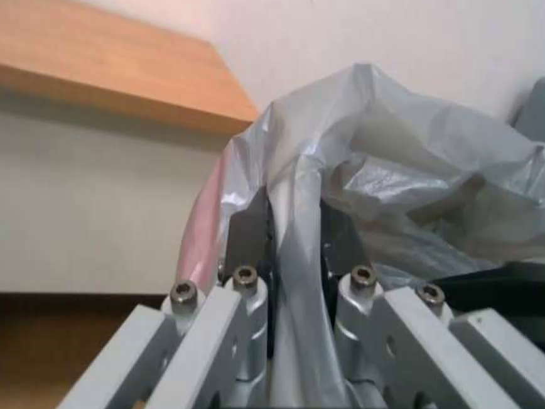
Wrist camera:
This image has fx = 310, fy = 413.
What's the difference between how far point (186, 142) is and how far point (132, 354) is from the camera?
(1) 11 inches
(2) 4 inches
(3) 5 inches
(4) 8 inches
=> (4)
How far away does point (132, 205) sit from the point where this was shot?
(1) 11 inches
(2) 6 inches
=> (1)
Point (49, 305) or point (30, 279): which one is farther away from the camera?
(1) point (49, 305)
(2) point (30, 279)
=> (1)
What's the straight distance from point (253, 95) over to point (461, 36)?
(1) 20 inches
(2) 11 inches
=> (1)
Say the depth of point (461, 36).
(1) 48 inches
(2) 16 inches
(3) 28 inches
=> (3)
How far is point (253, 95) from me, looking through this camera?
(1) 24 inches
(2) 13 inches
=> (1)
